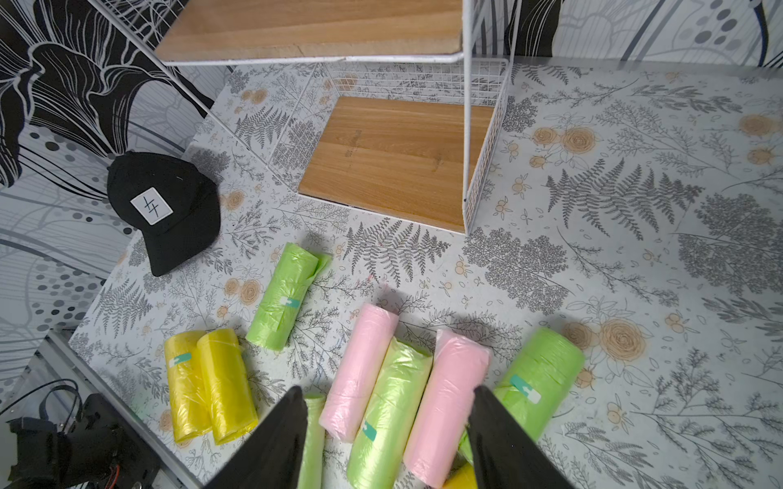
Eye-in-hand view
How far would my fingertips travel in a straight line to get to the pink plastic roll at [376, 323]?
9.3 inches

How much lateral travel brings the tool tip in line with the light green roll at [531, 391]?
5.3 inches right

Approach-axis distance from fingertips to the light green roll at [531, 391], please.
4.5 inches

